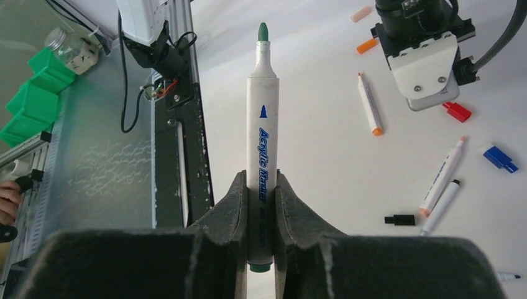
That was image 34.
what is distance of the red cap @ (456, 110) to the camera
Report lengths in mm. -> 338 millimetres.
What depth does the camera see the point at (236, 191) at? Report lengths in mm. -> 115 millimetres.
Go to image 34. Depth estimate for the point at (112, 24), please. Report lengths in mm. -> 810 millimetres.
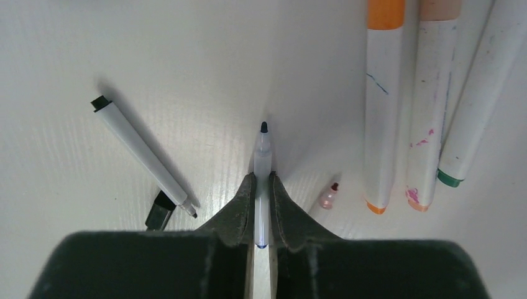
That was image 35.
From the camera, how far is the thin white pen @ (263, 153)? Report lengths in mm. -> 137 millimetres.
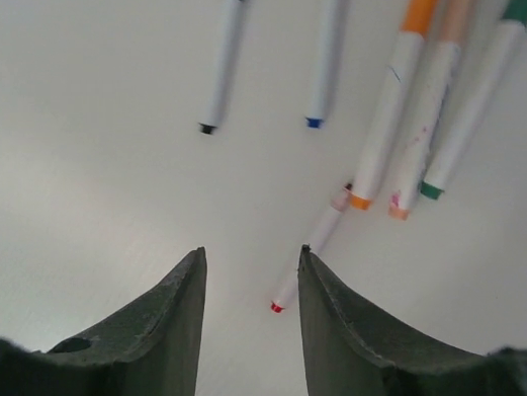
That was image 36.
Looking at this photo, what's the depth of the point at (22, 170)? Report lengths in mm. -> 267 millimetres.
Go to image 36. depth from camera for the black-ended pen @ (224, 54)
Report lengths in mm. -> 237 millimetres.
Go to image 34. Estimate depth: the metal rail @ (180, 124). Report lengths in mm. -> 556 millimetres.
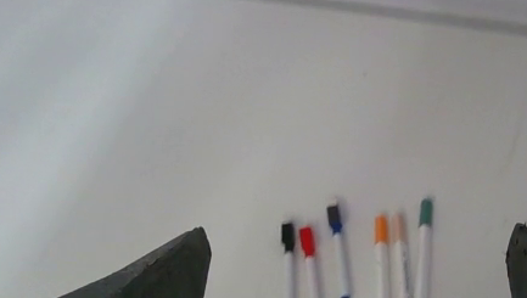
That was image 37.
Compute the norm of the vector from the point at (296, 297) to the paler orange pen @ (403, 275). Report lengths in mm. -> 109 millimetres.
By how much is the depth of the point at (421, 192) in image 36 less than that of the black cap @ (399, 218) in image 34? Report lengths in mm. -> 87 millimetres.
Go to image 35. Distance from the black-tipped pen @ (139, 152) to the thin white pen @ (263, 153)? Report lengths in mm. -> 66 millimetres.
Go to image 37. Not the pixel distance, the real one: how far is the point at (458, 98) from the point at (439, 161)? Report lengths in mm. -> 87 millimetres.
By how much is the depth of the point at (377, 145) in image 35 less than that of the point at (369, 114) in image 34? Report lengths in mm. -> 264 millimetres.
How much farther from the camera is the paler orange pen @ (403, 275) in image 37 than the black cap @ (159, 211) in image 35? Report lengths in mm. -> 325 millimetres.
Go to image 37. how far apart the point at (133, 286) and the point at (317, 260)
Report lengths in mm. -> 440 millimetres.
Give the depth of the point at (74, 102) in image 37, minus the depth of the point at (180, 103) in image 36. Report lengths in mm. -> 529 millimetres.
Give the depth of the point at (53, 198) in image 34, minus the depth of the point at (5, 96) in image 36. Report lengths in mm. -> 386 millimetres.
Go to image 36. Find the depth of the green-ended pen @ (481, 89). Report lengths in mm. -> 219 millimetres.
